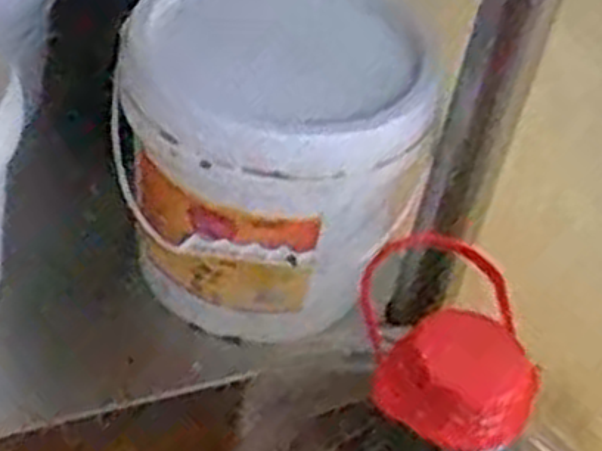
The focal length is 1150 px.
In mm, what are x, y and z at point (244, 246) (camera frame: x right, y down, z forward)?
(-38, 14, 762)

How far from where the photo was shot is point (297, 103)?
0.75 m

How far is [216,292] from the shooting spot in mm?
807

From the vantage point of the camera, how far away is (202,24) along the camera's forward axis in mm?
784

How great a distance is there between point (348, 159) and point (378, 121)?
31 millimetres

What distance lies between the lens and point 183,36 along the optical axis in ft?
2.55

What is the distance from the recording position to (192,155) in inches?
28.30

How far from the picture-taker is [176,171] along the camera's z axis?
2.431 ft

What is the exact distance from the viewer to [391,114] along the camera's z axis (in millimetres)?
740

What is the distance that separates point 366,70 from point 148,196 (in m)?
0.17

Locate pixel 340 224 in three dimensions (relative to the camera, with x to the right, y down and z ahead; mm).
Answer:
(26, -1, 763)

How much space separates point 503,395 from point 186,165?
0.805 ft

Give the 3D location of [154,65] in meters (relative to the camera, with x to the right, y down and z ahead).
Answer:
(-0.098, -0.107, 0.759)

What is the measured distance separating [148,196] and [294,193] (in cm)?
10.9

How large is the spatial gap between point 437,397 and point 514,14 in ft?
0.91

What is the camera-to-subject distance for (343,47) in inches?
30.26

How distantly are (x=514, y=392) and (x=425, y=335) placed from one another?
56 mm

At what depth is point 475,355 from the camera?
0.63 metres
